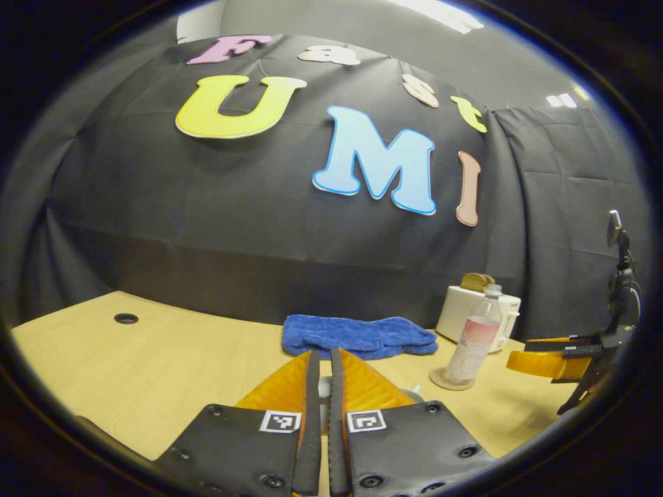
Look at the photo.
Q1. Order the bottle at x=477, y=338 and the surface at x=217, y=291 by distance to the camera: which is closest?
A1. The bottle at x=477, y=338 is closer to the camera.

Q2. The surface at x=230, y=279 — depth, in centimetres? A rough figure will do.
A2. 48 cm or so.

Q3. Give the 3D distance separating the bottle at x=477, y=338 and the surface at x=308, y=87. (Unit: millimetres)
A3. Best guess: 853 mm.

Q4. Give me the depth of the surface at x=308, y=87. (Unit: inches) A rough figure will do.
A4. That's 21 in.

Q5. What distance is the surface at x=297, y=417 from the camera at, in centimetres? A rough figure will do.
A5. About 6 cm from the camera.

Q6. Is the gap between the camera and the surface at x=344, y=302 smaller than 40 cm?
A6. no

